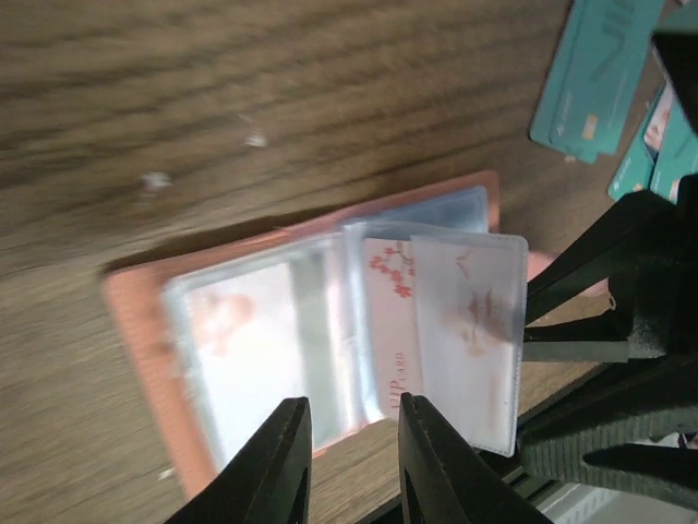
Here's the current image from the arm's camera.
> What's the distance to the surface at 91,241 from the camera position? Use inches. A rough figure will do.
5 in
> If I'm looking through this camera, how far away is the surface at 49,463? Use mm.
139 mm
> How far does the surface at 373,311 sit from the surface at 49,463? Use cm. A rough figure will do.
12 cm
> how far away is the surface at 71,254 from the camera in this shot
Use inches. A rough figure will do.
5 in
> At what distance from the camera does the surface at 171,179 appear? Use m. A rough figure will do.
0.13 m
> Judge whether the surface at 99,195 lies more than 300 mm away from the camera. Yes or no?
no
